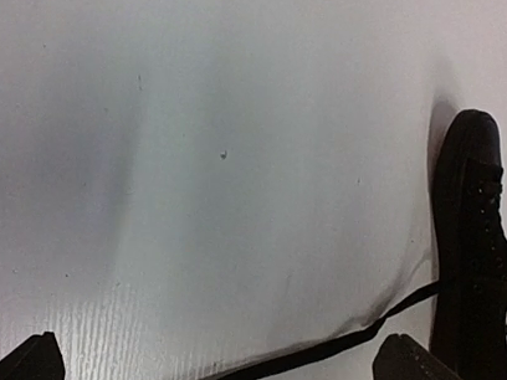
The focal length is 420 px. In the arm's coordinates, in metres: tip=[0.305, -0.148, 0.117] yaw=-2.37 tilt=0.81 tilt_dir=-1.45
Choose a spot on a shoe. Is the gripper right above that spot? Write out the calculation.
Shoe: at (479, 267)
Spot straight below the gripper: (96, 287)
Error right in the picture ≈ 0.280 m
Error up in the picture ≈ -0.014 m, ignoring height (the point only appears above the landing spot because of the viewpoint)
Picture right, in the arm's axes = (cos(yaw), sin(yaw)) = (cos(-2.37), sin(-2.37)) = (-0.717, -0.697)
Picture up, in the arm's axes = (-sin(yaw), cos(yaw)) = (0.697, -0.717)
Move = error right × picture right + error up × picture up = 0.280 × (-0.717, -0.697) + (-0.014) × (0.697, -0.717) = (-0.211, -0.185) m
New position = tip + move = (0.305, -0.148) + (-0.211, -0.185) = (0.094, -0.333) m
Length of the move = √((-0.211)² + (-0.185)²) = 0.281 m
Lined up (within 0.02 m)? 0.281 ≥ 0.02, so no
